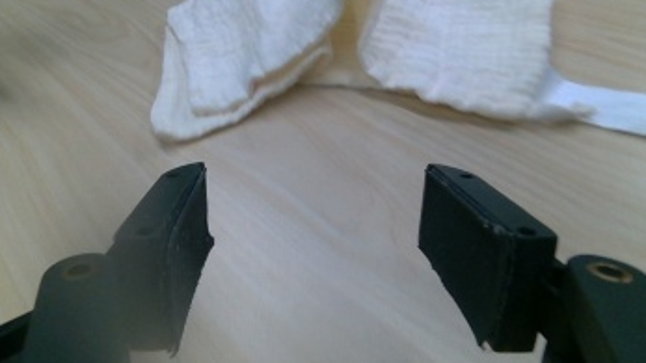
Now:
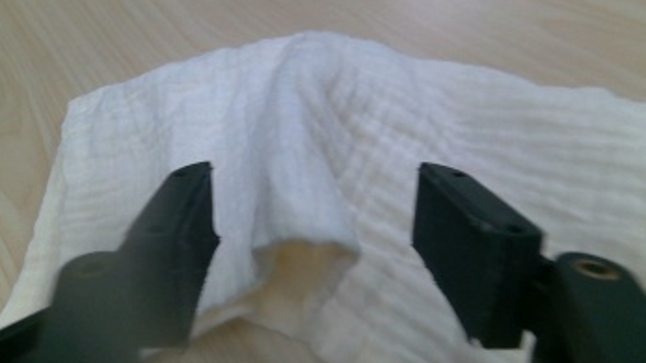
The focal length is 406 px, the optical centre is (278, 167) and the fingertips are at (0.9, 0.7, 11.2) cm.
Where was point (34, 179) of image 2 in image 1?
[150, 54]
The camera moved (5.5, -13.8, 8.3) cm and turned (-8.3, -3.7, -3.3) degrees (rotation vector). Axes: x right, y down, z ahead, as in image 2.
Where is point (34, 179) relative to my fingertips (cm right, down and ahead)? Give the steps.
In image 1: (150, 54)
Lens distortion: small
Without the rotation = (150, 54) rotated by (8.3, 3.7, 3.3) degrees = (181, -17)
Parallax in y = -17 - 179 = -196 px
Pixels from centre = -17 - 167 = -184 px
Depth = (focal length · move down - pixels from centre · move ahead) / parallax = (406 · (-13.8) - (-184) · 8.3) / (-196) = (-5602.8 - (-1527.2)) / (-196) = -4075.6 / (-196) = 20.8 cm
Right of the camera = (x - centre x) · depth / focal length = (34 - 278) · 20.8 / 406 = -12.5 cm
Down from the camera = (y - centre y) · depth / focal length = (179 - 167) · 20.8 / 406 = 0.6 cm
From the fingertips = (right, down, depth) - fingertips = (-12.5, 0.6, 20.8) - (0.9, 0.7, 11.2) = (-13.4, -0.1, 9.6) cm
If I closed now, would that point be between the fingertips? no
